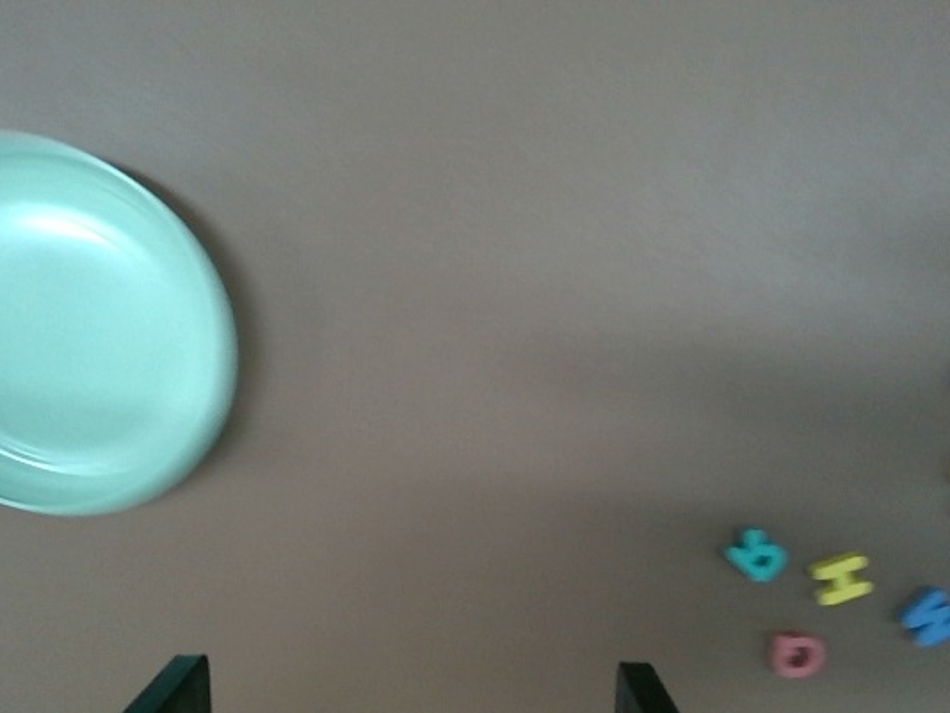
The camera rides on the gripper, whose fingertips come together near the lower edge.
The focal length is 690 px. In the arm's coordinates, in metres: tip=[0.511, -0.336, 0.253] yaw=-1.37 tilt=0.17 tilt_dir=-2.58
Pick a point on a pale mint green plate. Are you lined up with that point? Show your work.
Pale mint green plate: pixel (57, 328)
Going straight down, the gripper lands at: (413, 430)
Gap right in the image ≈ -0.197 m
Gap up in the image ≈ 0.069 m
Image right, in the arm's axes = (cos(yaw), sin(yaw)) = (cos(-1.37), sin(-1.37)) = (0.199, -0.980)
Image up, in the arm's axes = (-sin(yaw), cos(yaw)) = (0.980, 0.199)
Move = gap right × image right + gap up × image up = -0.197 × (0.199, -0.980) + 0.069 × (0.980, 0.199) = (0.028, 0.207) m
New position = tip + move = (0.511, -0.336) + (0.028, 0.207) = (0.539, -0.129) m
Distance to move = √(0.028² + 0.207²) = 0.209 m
Lined up (within 0.02 m)? 0.209 ≥ 0.02, so no
